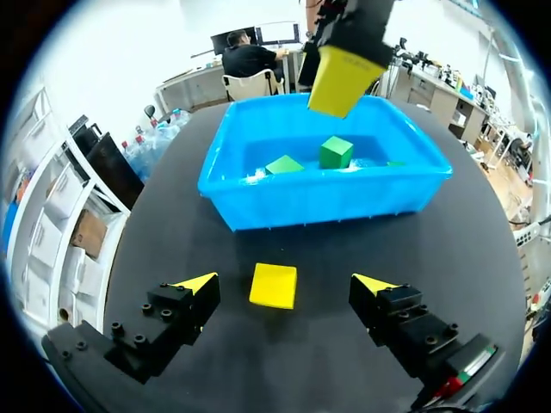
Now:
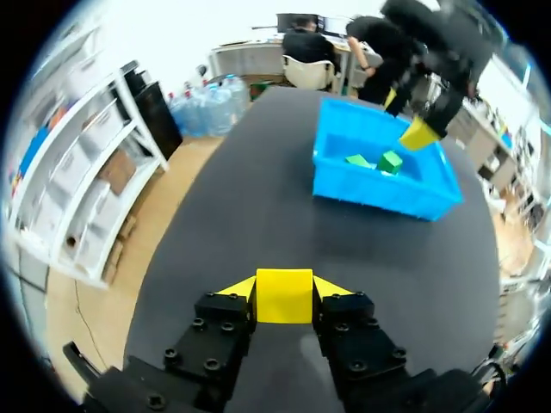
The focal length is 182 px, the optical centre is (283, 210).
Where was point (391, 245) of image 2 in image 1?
[363, 270]
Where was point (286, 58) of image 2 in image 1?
[226, 77]
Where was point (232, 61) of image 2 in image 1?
[180, 94]
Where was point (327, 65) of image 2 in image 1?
[267, 74]
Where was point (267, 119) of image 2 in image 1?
[188, 147]
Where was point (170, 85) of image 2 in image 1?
[122, 134]
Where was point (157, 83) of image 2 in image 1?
[107, 134]
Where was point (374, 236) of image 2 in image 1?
[334, 264]
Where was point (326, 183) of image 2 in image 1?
[238, 214]
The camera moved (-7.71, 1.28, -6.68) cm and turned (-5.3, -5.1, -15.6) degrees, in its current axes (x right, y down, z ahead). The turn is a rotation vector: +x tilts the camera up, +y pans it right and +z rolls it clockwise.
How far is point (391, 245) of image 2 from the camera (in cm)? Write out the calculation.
In image 1: (363, 270)
Lens distortion: too large to triangulate
Depth by eye ~ 21.6 cm
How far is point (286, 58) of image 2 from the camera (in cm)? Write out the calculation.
In image 1: (226, 77)
Lens distortion: too large to triangulate
Depth by eye ~ 109.6 cm
